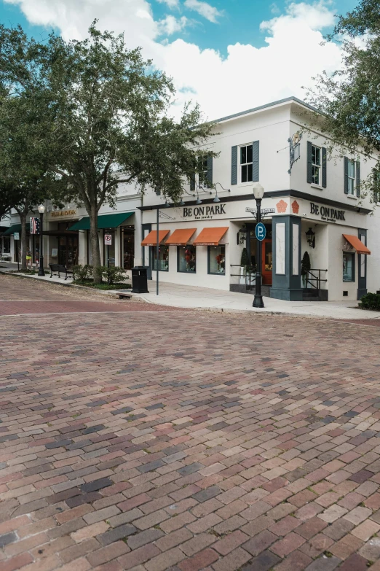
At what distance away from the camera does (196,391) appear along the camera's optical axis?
523 cm

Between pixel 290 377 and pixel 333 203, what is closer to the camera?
pixel 290 377

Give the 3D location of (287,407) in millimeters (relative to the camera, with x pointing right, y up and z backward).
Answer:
(1052, -1306, -4781)

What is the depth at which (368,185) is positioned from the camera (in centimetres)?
1544

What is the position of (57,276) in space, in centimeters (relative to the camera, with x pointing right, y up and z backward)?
(-811, 58, -2719)

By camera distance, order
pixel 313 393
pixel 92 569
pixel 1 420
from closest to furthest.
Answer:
pixel 92 569
pixel 1 420
pixel 313 393

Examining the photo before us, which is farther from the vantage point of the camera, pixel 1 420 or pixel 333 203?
pixel 333 203

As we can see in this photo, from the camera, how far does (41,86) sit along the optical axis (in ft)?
65.0

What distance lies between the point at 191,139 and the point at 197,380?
16381mm

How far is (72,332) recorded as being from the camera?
8.95 metres

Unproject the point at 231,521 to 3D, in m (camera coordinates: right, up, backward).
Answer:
(0.25, -1.45, -2.74)

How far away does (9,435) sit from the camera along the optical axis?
12.8ft

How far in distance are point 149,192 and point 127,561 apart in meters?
24.6

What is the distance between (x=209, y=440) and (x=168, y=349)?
12.4 ft

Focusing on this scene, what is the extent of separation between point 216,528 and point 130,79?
19.5 meters

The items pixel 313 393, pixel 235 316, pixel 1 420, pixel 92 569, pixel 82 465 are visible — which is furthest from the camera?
pixel 235 316

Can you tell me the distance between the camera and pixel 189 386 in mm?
5457

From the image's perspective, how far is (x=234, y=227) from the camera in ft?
71.4

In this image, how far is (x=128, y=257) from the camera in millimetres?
27812

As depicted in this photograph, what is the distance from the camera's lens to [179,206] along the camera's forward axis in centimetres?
2383

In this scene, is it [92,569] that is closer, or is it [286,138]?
[92,569]

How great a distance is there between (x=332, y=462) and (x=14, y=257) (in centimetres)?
4396

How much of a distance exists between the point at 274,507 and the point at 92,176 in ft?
65.9
